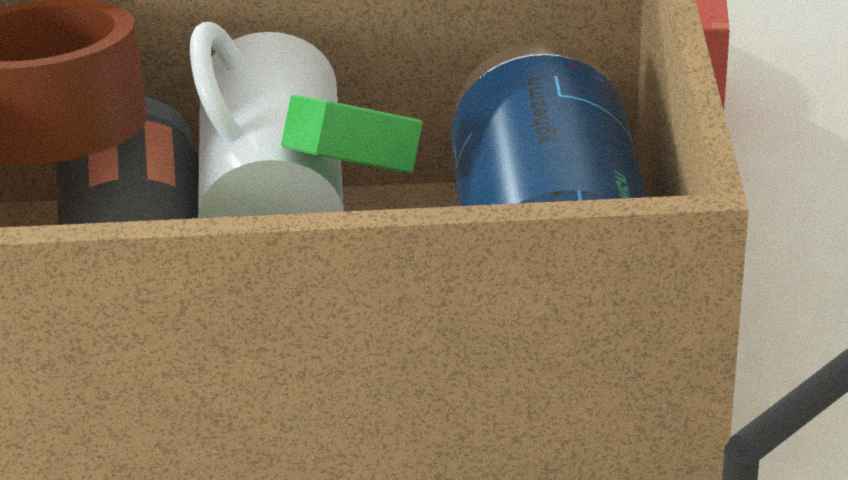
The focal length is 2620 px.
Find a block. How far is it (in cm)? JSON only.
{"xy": [351, 133], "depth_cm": 119.7}
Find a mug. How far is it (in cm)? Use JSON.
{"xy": [257, 124], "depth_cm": 123.6}
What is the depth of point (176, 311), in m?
1.116
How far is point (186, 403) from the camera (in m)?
1.149
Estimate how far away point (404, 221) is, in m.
1.097
